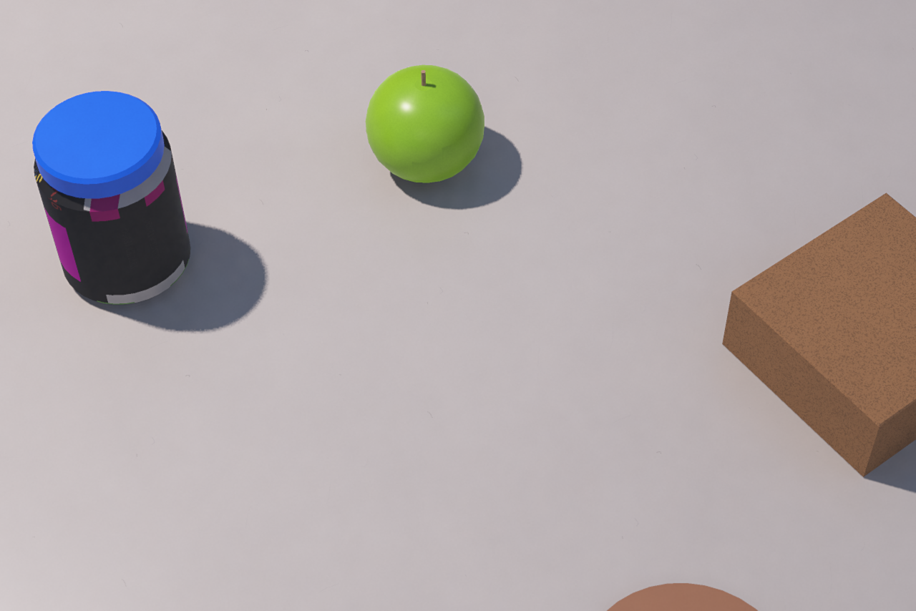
**Question:** What's the spatial distance between the box at [839, 333] and the jar at [111, 197] in centimetres?
**Answer:** Roughly 37.7 cm

**Question:** Distance of the box at [839, 333] from camera < 48 cm? True or false?
**Answer:** False

**Question:** How far is pixel [849, 438] from me, looking through this camera in centimetres?
**Answer:** Roughly 88.1 cm

**Question:** For this image, determine the depth of the jar at [111, 197]. Measure in centimetres.
**Answer:** Roughly 89.4 cm

**Question:** how far away is pixel [127, 0] from the camera in this shot
Measure in centimetres.
**Answer:** Roughly 111.3 cm

**Question:** How far does the camera sit from pixel [421, 179] in centimetres?
**Answer:** Roughly 99.3 cm

**Question:** From this vantage point, how far off is pixel [545, 350] in centimetres?
**Answer:** Roughly 94.0 cm

